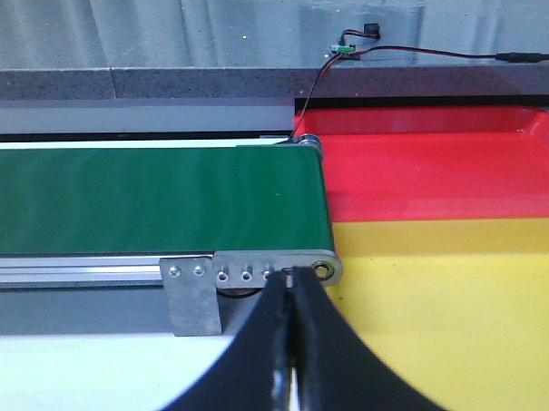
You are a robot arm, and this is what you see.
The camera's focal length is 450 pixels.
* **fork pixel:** No fork in view
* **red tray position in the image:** (436, 165)
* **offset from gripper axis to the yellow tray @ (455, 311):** 117 millimetres right, 131 millimetres down
